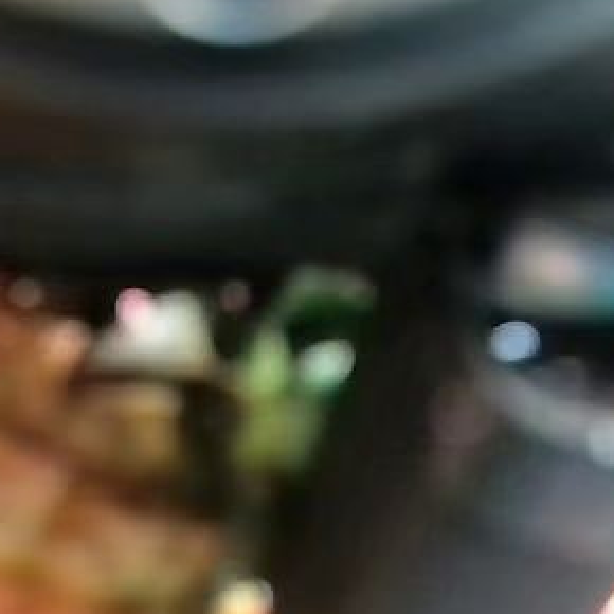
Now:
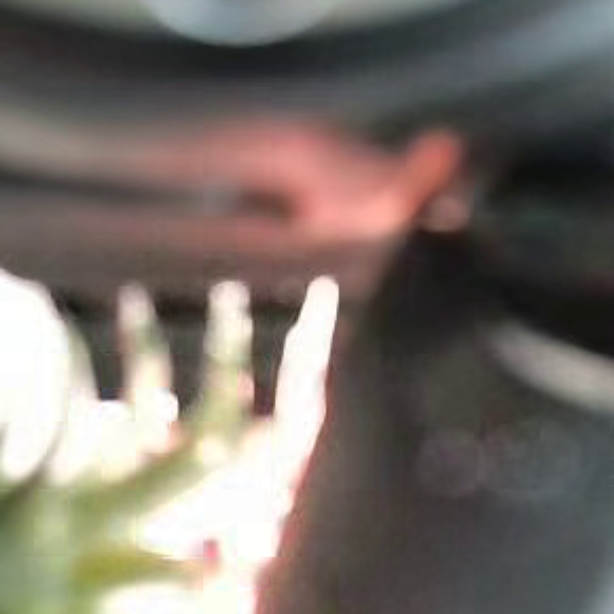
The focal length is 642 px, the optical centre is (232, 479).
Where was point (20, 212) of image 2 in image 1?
on the gripper
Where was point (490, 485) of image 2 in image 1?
moved
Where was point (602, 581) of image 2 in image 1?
on the gripper
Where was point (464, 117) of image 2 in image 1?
on the gripper
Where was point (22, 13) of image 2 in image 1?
on the gripper
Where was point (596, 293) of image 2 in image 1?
on the gripper
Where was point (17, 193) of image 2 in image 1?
on the gripper
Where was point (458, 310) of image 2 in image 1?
on the gripper
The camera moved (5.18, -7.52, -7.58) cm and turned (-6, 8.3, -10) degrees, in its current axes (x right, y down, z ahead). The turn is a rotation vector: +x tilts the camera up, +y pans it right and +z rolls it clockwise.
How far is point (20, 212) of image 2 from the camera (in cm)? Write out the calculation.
Same point in image 1: it moves with the camera, so can't triangulate
Depth ≈ 5.9 cm
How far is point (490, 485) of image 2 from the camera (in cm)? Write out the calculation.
Same point in image 1: it moved, so can't triangulate
Depth ≈ 5.2 cm
